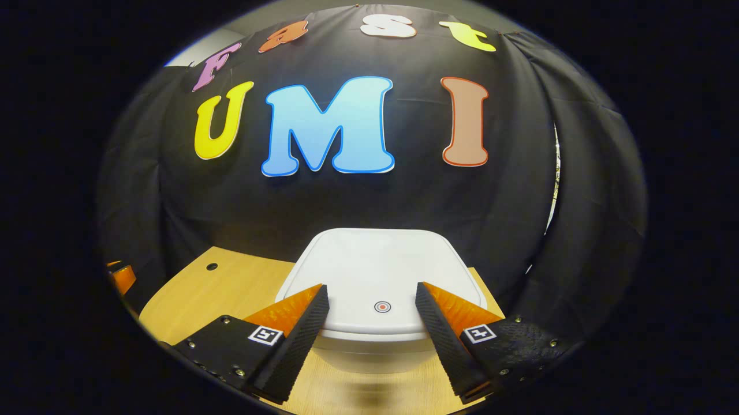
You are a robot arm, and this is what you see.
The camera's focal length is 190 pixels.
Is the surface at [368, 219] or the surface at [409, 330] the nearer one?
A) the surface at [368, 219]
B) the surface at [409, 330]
B) the surface at [409, 330]
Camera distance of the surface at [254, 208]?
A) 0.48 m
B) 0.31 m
A) 0.48 m
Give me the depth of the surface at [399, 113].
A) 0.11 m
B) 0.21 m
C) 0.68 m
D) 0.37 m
D) 0.37 m
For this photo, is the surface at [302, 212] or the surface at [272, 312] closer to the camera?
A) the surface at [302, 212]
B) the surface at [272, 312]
B) the surface at [272, 312]
